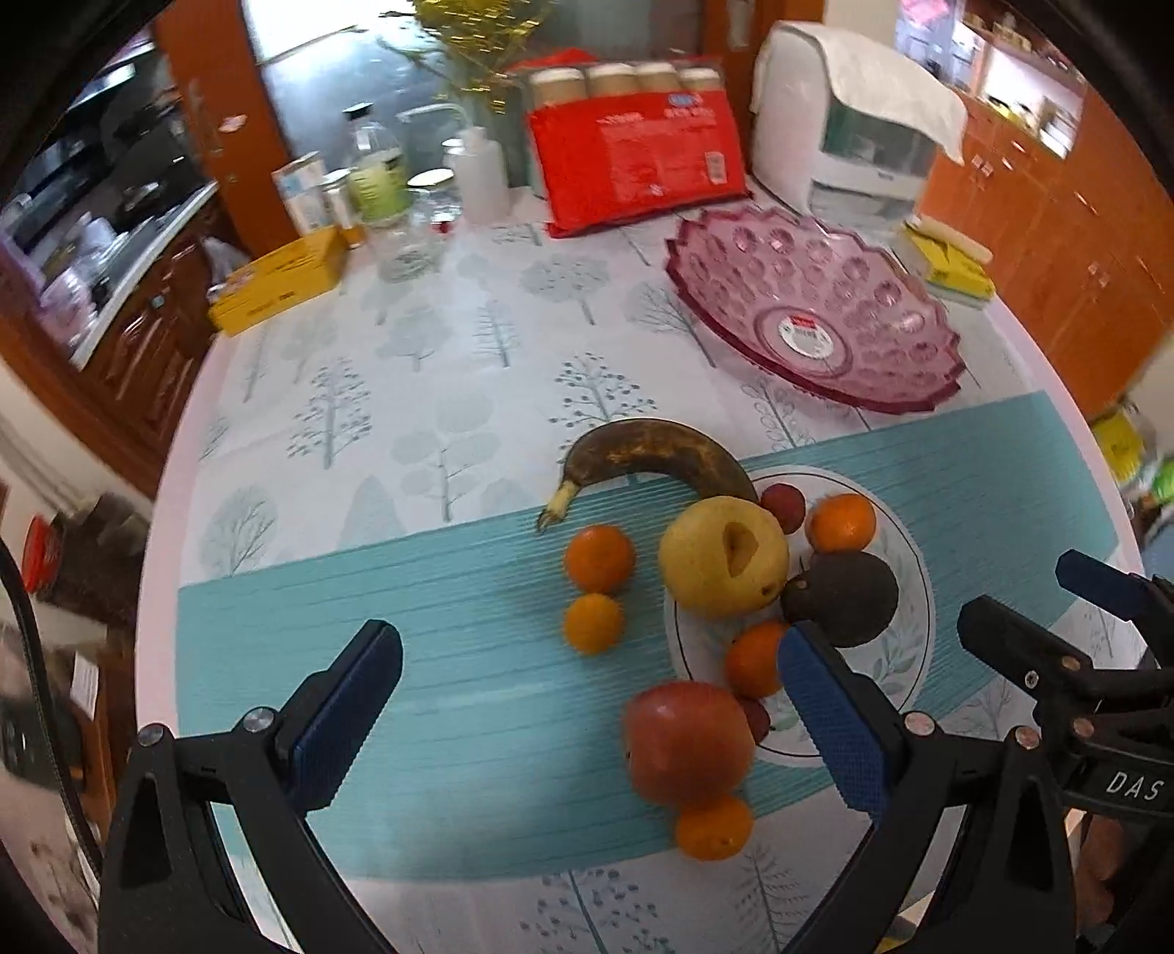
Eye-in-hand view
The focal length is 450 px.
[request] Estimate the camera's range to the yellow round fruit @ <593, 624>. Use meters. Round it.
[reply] Roughly 0.24 meters from the viewpoint.
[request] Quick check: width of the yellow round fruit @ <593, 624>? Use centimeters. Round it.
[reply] I'd estimate 3 centimeters.
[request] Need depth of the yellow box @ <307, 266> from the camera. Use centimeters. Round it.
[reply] The yellow box @ <307, 266> sits about 41 centimeters away.
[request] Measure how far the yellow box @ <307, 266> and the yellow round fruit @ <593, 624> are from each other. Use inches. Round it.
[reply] I'd say 20 inches.
